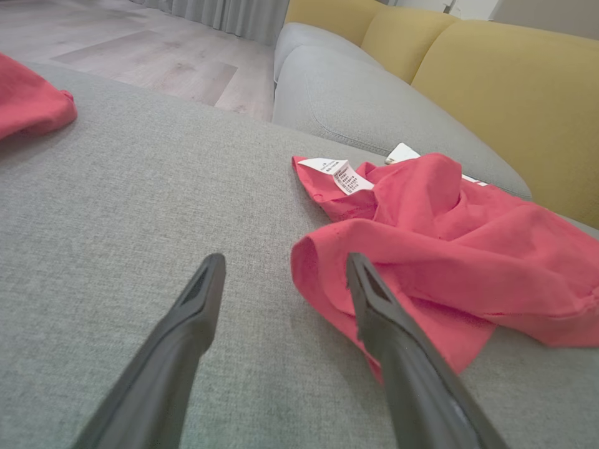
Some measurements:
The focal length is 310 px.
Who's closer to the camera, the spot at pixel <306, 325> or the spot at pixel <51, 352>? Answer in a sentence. In this photo, of the spot at pixel <306, 325> and the spot at pixel <51, 352>, the one closer to the camera is the spot at pixel <51, 352>.
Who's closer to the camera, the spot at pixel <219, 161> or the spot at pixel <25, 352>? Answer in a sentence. In this photo, of the spot at pixel <219, 161> and the spot at pixel <25, 352>, the one closer to the camera is the spot at pixel <25, 352>.
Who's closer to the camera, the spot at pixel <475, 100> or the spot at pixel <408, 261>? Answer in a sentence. In this photo, of the spot at pixel <475, 100> and the spot at pixel <408, 261>, the one closer to the camera is the spot at pixel <408, 261>.
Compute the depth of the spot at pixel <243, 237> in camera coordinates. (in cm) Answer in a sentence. Along the camera's viewing axis, the spot at pixel <243, 237> is 18.4cm out.
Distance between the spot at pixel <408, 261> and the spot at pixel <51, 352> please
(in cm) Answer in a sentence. The distance separating the spot at pixel <408, 261> and the spot at pixel <51, 352> is roughly 16.0cm.
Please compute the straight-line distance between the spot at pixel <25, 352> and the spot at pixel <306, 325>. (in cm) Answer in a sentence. The distance of the spot at pixel <25, 352> from the spot at pixel <306, 325> is about 11.7cm.
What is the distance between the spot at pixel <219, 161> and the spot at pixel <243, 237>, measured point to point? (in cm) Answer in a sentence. A string stretched from the spot at pixel <219, 161> to the spot at pixel <243, 237> would measure 8.9cm.
